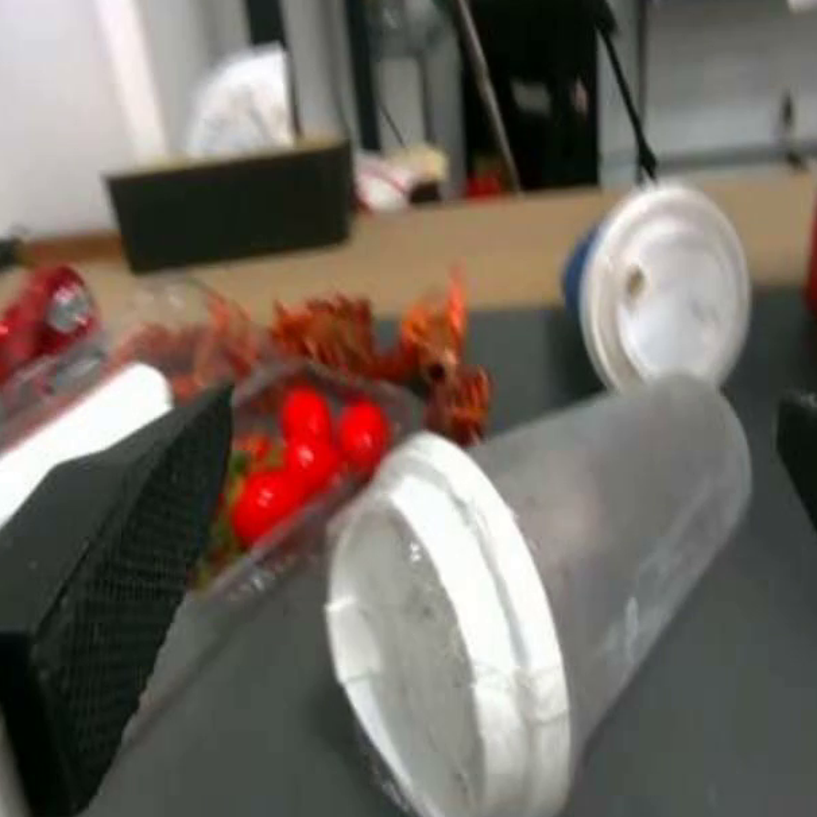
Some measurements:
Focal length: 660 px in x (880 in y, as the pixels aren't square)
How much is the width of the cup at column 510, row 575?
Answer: ~9.1 cm.
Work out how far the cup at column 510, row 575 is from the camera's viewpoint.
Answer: ~15.9 cm.
